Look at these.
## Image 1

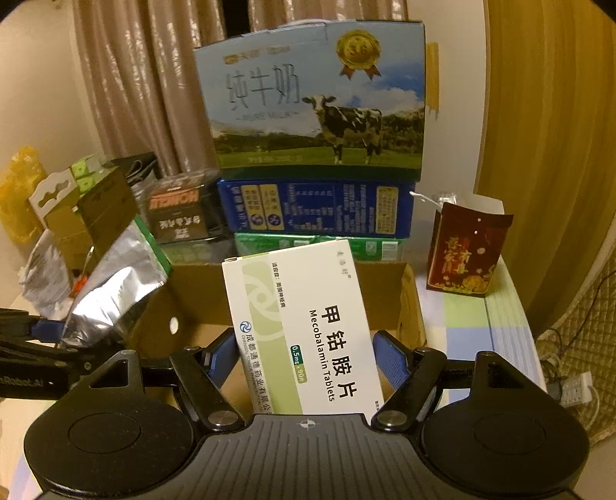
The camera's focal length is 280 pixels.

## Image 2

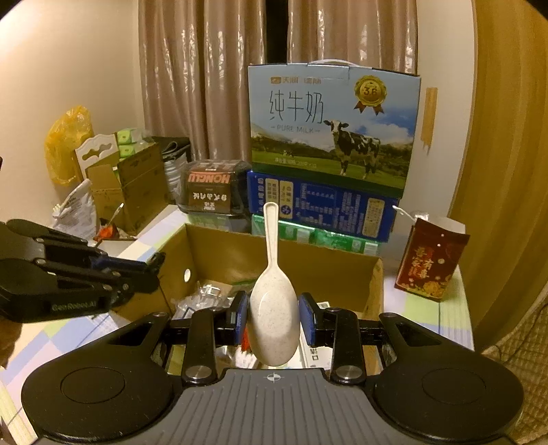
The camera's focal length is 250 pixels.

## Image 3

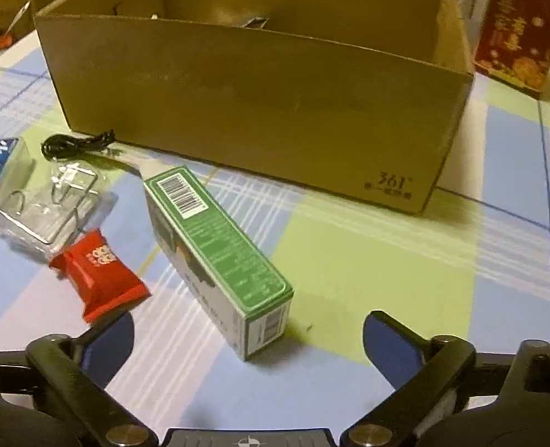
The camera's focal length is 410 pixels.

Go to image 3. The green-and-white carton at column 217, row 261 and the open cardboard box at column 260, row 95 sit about 5.3 inches from each other.
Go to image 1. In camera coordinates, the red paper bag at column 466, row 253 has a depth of 15.0 inches.
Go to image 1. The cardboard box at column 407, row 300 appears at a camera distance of 12.1 inches.
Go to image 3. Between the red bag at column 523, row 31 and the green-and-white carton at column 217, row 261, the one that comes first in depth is the green-and-white carton.
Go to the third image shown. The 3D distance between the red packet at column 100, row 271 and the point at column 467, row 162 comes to 13.8 inches.
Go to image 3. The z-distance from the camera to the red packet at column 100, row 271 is 10.4 inches.
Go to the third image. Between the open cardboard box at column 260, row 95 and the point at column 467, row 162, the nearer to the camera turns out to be the open cardboard box at column 260, row 95.
